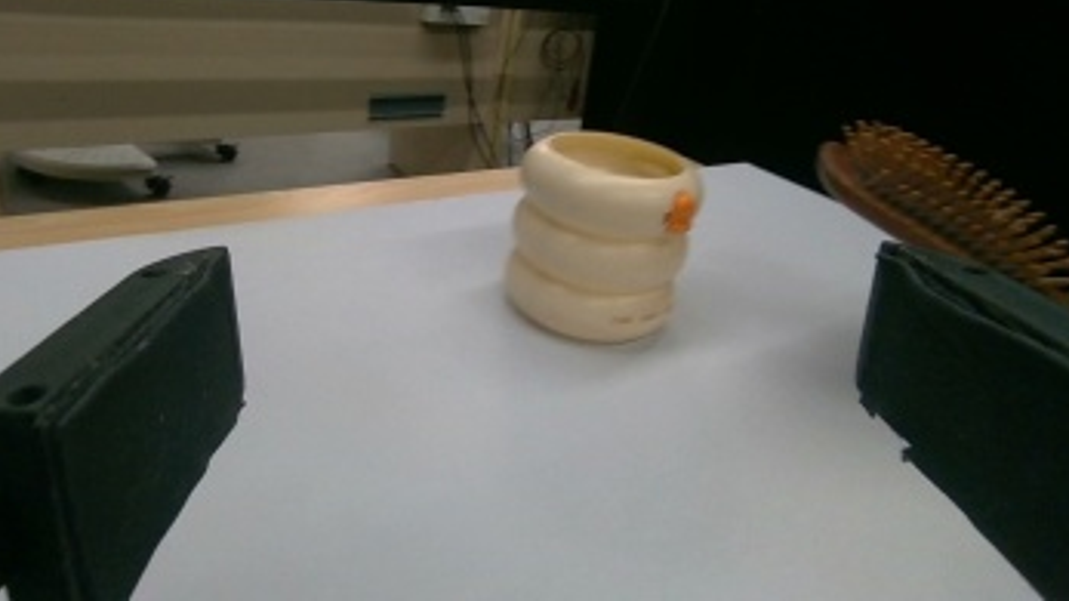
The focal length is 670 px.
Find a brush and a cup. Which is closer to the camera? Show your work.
Brush: at (950, 204), depth ≈ 31.7 cm
Cup: at (599, 235), depth ≈ 34.9 cm
Depths: 31.7 < 34.9
Closer: brush
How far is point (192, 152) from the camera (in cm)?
219.2
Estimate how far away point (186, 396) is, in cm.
7.8
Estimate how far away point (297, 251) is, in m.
0.435
